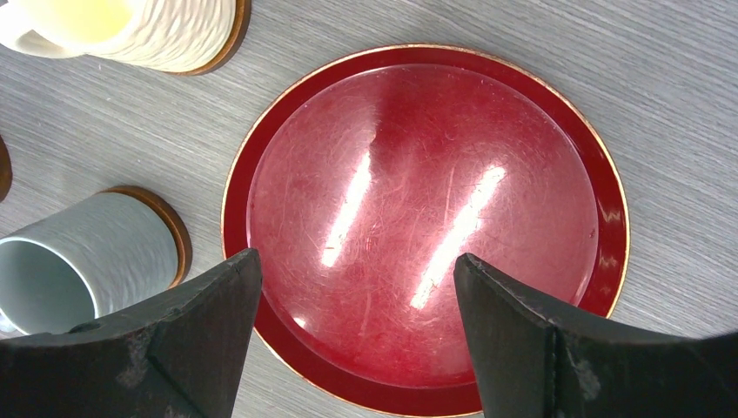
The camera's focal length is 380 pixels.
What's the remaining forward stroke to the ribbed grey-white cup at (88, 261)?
6 cm
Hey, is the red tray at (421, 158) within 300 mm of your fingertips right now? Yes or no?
yes
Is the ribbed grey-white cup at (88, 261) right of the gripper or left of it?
left
